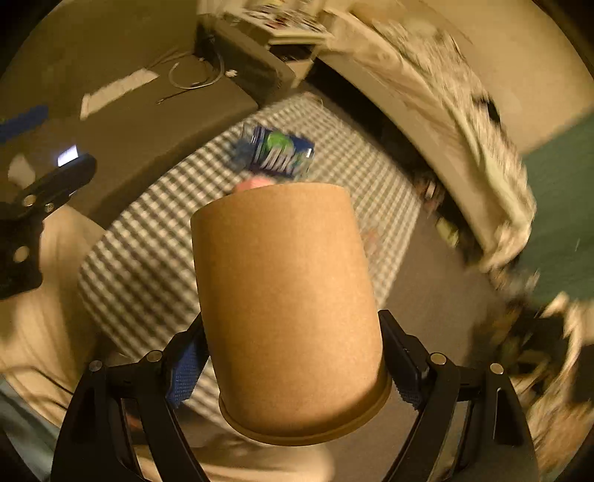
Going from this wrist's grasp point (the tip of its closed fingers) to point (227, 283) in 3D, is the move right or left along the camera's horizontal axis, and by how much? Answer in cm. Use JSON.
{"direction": "left", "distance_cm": 2.5}

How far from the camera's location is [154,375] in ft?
0.198

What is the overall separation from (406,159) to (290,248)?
165.1cm

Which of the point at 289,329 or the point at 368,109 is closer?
the point at 289,329

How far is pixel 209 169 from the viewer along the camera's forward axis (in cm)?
31.3

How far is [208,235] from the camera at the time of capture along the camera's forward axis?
0.082 metres

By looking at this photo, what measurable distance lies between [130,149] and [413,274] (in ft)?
4.440

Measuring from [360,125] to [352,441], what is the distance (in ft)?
6.037

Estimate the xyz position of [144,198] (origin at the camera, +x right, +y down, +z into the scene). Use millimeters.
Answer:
(-213, -70, 264)

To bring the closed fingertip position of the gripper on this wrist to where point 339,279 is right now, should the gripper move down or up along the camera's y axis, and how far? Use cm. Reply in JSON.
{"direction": "up", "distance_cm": 2.6}

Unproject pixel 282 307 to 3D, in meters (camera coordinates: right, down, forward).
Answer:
(-0.005, 0.019, 0.071)

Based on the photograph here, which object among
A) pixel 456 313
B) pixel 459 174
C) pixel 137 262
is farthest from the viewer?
pixel 456 313

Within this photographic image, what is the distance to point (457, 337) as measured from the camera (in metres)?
1.183

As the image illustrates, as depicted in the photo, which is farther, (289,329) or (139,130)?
(139,130)

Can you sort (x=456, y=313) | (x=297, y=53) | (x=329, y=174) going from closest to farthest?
(x=329, y=174), (x=297, y=53), (x=456, y=313)

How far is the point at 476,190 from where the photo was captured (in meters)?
1.002

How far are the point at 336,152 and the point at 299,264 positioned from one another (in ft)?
1.347

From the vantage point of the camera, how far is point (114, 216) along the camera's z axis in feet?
1.645

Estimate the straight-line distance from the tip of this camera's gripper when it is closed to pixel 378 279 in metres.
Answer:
0.285

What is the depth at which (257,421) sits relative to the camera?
70 millimetres

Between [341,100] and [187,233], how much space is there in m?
1.565

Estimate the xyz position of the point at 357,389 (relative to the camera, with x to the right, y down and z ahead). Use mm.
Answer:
(23, 53, 72)

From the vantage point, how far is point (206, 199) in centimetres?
30.1

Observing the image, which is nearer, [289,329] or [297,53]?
[289,329]

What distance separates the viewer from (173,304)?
247mm

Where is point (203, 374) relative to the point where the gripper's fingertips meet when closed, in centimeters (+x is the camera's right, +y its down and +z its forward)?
(-11.7, 11.9, 10.7)

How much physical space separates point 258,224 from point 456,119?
1.348 metres
